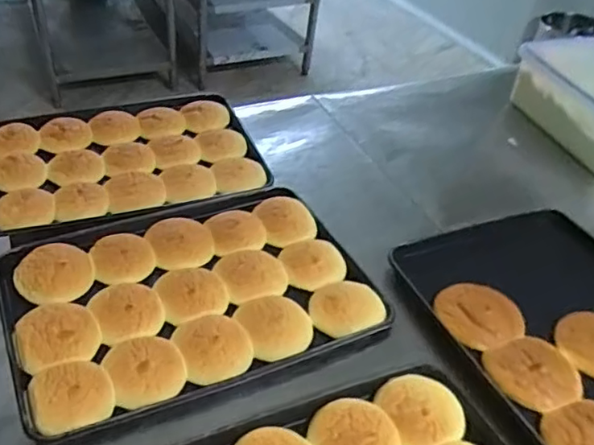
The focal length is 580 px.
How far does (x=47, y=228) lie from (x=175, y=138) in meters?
0.362

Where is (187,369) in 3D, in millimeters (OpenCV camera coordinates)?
(-159, 215, 824)

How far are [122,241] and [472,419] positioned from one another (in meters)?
0.616

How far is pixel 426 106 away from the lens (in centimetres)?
150.7

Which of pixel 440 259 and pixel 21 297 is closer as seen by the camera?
pixel 21 297

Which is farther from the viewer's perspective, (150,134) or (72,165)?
(150,134)

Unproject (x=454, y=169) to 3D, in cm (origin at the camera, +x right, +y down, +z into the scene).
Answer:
(33.2, -11.4, 129.6)

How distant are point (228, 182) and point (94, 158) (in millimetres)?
282

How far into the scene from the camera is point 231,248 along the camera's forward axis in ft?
3.356

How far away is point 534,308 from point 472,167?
0.361m

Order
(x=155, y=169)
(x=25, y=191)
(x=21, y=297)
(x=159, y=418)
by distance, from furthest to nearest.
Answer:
(x=155, y=169) > (x=25, y=191) > (x=21, y=297) > (x=159, y=418)

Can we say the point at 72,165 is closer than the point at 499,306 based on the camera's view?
No

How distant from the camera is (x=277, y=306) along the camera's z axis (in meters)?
0.930

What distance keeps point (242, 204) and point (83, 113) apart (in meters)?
0.466

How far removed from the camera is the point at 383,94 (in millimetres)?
1573

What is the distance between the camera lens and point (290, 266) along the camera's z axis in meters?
1.028

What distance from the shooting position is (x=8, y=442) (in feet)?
4.664

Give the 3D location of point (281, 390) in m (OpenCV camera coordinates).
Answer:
(-0.025, 0.250, 0.860)

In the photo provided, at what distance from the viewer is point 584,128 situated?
1380mm

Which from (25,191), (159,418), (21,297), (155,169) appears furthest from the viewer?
(155,169)

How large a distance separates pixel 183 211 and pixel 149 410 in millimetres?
422

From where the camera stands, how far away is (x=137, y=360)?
814mm

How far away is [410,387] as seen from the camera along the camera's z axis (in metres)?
0.846
